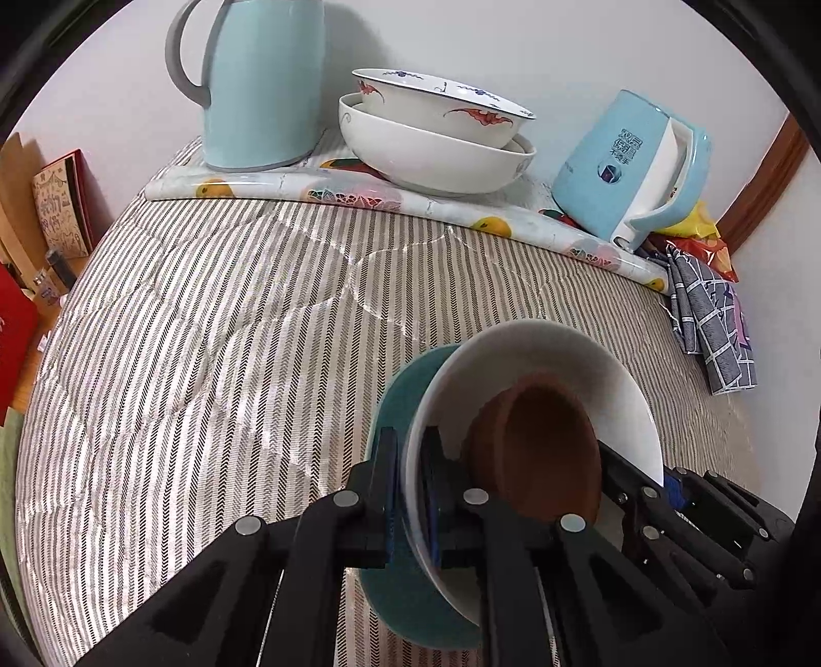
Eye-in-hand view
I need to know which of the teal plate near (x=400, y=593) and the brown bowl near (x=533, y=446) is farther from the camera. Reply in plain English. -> Between the teal plate near (x=400, y=593) and the brown bowl near (x=533, y=446), the more distant from the lens is the brown bowl.
